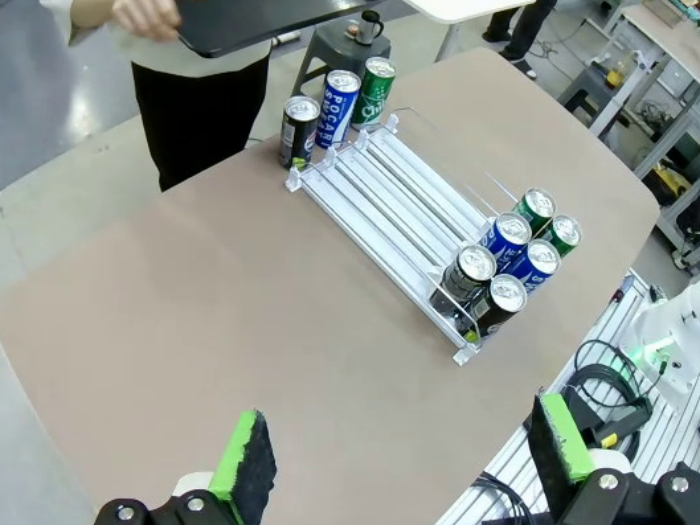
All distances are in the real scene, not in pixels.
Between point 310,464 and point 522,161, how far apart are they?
0.684m

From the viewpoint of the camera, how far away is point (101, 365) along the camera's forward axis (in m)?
0.541

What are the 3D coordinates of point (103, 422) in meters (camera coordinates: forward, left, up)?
(0.509, 0.301, -0.193)

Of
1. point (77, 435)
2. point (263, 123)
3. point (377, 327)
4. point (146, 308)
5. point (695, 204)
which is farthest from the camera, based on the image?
point (695, 204)

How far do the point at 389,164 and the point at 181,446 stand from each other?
54.3 centimetres

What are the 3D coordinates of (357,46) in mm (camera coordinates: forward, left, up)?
(1748, -26, 843)

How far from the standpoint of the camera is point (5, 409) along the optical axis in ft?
3.949

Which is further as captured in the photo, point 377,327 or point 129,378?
point 377,327

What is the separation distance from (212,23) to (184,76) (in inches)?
10.56

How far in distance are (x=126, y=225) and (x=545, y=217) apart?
595 mm

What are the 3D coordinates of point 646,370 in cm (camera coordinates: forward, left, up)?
(87.3, -63.3, -23.2)

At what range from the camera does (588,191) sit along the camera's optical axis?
90.4cm

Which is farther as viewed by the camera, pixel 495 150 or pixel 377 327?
pixel 495 150

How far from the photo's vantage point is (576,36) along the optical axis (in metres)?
3.169

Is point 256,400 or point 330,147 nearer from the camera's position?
point 256,400

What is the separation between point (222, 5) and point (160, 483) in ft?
2.211

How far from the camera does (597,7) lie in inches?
140.48

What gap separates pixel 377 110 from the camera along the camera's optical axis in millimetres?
785

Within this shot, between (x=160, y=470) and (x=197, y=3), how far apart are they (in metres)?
0.658

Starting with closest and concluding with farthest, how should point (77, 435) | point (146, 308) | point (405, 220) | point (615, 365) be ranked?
point (77, 435) < point (146, 308) < point (405, 220) < point (615, 365)

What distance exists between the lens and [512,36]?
2580mm

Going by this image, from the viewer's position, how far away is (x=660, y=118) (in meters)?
2.667

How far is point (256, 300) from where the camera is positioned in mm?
632
